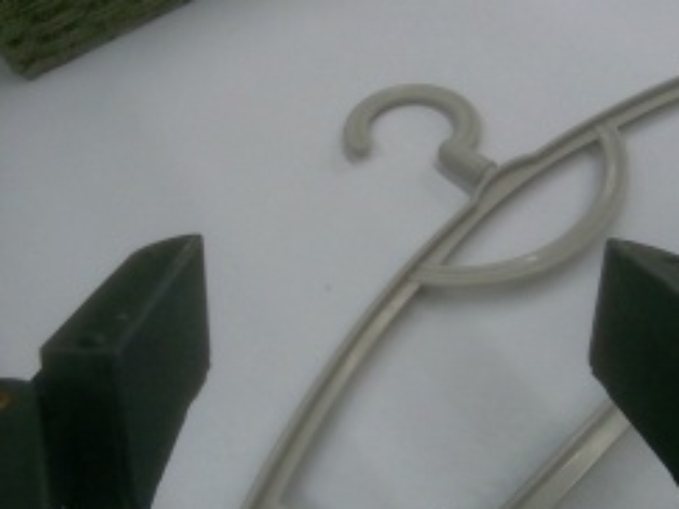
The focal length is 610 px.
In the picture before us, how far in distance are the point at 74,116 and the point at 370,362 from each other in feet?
0.74

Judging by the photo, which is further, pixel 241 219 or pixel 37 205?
pixel 37 205

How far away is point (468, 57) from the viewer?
1.061 ft

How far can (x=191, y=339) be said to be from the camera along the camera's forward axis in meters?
0.09

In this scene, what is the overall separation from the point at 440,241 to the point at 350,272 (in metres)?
0.04

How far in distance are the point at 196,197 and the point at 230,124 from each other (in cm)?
5.0

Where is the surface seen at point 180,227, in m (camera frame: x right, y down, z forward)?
(-0.074, -0.012, 0.282)

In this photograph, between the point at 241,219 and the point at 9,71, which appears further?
the point at 9,71

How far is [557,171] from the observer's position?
26.9 cm

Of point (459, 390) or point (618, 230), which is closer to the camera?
point (459, 390)

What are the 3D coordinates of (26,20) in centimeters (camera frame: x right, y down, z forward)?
(-17.8, -13.3, 34.1)

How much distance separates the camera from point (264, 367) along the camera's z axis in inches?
9.29

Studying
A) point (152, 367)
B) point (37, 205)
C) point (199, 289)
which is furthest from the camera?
point (37, 205)

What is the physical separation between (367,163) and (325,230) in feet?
0.14

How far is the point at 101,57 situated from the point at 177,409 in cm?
33.7

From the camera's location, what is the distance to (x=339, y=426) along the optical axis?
219 mm

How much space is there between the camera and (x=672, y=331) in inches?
3.24

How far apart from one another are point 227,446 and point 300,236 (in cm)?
9.4

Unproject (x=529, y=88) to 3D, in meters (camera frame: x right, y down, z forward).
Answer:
(0.096, -0.084, 0.303)

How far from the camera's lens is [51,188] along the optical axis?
0.31 metres

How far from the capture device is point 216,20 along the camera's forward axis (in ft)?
1.23

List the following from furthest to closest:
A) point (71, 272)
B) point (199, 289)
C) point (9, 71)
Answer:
point (9, 71)
point (71, 272)
point (199, 289)

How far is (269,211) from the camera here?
28.0 cm
